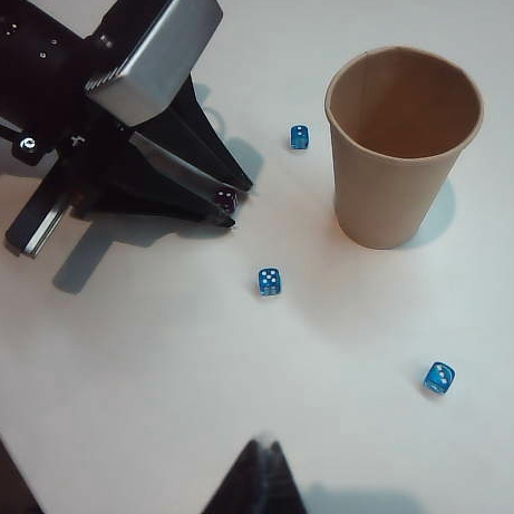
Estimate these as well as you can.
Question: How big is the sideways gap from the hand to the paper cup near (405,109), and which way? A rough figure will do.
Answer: The sideways correction needed to align the end effector with the paper cup near (405,109) is 6cm to the right.

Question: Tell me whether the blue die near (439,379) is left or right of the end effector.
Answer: The side of the gripper that the blue die near (439,379) is on is the right.

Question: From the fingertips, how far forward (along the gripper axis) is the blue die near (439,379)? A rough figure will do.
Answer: Measured along the approach axis, the fingertips are short of the blue die near (439,379) by 12cm.

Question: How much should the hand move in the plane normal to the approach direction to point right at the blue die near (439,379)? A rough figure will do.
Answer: The alignment correction needed for the blue die near (439,379) in the tool frame is 7cm to the right and 11cm down.

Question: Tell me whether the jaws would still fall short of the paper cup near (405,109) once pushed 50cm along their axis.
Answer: Nope

